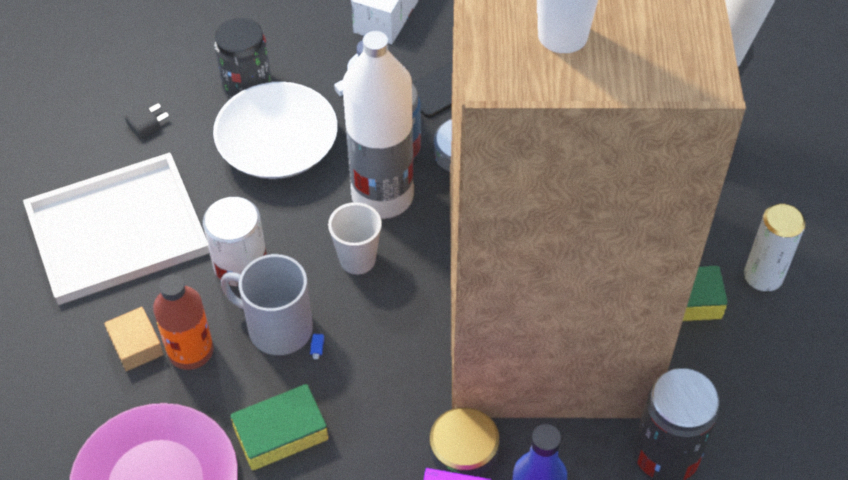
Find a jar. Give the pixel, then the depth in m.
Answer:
(241, 56), 1.887 m

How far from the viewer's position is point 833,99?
6.459 ft

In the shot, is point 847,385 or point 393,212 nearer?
point 847,385

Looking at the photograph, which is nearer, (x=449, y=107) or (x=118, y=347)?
(x=118, y=347)

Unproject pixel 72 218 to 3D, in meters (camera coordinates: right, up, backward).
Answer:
(-0.494, 0.030, -1.840)

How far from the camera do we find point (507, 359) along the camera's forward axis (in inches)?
60.69

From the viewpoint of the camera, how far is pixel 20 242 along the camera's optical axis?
5.971ft

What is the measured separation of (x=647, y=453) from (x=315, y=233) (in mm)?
560

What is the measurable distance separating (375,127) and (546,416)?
42.8 centimetres

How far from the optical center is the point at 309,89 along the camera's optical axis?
192.3 cm

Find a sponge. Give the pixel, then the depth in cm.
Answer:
[279,426], 161.2 cm

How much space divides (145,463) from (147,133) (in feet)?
1.744

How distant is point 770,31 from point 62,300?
1.145 m

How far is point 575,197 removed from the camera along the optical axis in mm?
1285

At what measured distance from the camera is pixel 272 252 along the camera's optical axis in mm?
1809

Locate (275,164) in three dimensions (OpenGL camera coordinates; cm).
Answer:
(-21.5, 10.9, -189.4)

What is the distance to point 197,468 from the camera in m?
1.615

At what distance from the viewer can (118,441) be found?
1.630 metres

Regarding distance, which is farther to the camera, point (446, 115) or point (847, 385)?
point (446, 115)
